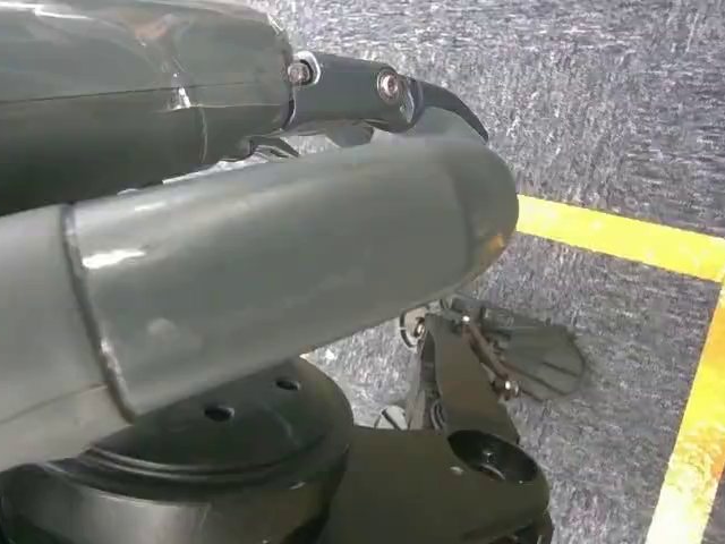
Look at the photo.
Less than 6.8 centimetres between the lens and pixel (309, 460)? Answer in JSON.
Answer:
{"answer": false}
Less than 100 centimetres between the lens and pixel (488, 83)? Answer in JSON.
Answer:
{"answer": true}
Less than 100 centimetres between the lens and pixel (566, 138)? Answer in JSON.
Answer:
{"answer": true}
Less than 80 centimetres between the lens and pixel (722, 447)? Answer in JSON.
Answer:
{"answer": true}
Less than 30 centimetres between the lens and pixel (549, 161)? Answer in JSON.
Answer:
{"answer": false}
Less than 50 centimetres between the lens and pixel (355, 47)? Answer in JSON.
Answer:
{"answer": false}
